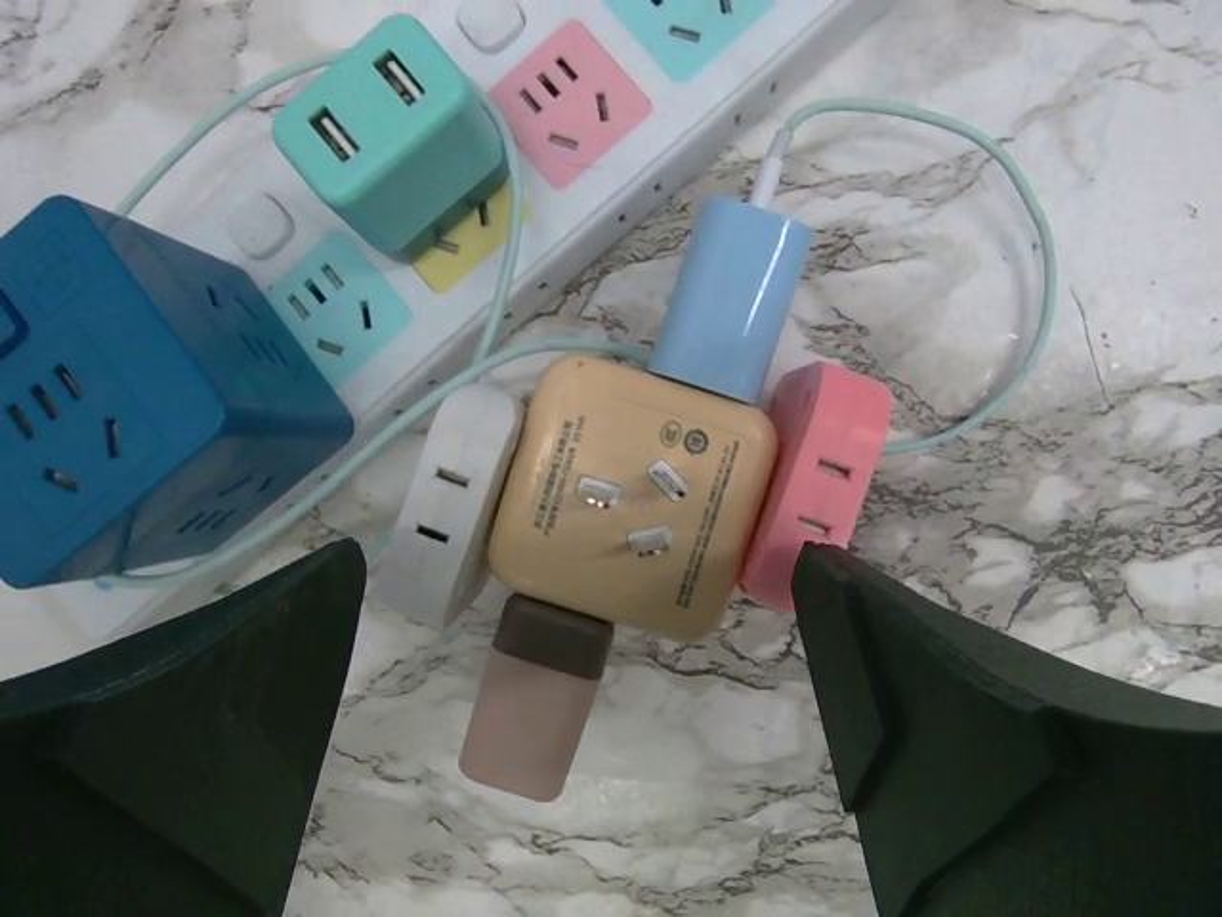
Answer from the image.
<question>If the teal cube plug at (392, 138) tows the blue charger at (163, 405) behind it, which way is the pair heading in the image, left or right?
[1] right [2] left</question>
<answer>1</answer>
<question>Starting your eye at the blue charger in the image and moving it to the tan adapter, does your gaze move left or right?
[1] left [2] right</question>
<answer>2</answer>
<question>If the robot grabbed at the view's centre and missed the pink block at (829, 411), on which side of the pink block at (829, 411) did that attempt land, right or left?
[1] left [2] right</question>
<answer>1</answer>
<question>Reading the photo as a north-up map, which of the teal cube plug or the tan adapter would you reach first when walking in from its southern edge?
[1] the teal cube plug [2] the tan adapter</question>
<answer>2</answer>
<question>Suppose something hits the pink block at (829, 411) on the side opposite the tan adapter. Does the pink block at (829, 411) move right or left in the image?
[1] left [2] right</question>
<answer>1</answer>
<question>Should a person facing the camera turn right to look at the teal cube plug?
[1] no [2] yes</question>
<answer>2</answer>
